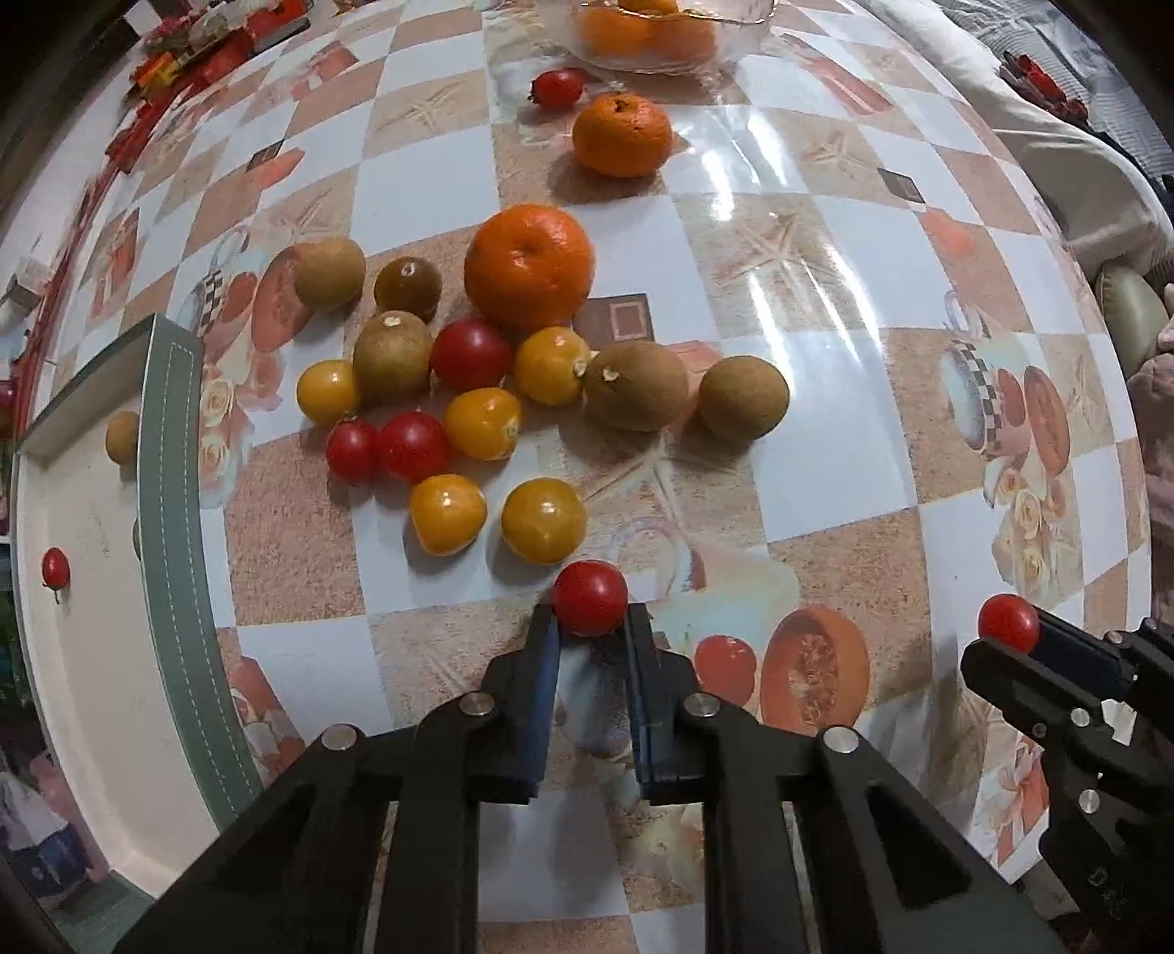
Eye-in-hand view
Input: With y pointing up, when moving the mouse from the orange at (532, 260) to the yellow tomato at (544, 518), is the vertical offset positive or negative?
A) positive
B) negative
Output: B)
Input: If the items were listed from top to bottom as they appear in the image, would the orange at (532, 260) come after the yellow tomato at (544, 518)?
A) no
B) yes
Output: A)
